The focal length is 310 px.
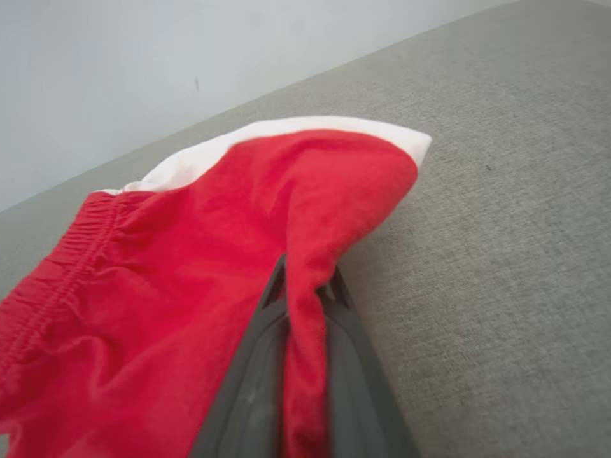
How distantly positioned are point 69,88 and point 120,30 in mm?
119

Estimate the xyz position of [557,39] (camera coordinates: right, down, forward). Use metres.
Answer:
(0.199, -0.151, 0.240)

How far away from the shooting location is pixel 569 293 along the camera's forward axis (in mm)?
109

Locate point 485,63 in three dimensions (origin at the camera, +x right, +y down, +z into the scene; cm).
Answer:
(13.7, -12.6, 23.7)

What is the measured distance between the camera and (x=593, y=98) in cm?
17.5

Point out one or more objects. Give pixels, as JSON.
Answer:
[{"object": "red fabric", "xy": [195, 254]}]

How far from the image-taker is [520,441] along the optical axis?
0.087 m

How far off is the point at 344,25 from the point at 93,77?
36.7 cm

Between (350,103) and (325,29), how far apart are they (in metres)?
0.282

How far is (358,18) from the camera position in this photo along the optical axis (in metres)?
0.453

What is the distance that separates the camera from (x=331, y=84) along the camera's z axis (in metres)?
0.290

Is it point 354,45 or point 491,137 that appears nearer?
point 491,137

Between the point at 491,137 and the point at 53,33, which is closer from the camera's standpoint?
the point at 491,137

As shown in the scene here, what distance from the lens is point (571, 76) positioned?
19.7 cm

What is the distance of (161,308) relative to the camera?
13.5 centimetres

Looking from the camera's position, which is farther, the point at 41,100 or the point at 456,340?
the point at 41,100

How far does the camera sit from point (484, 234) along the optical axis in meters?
0.134

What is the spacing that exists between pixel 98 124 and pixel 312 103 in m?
0.412
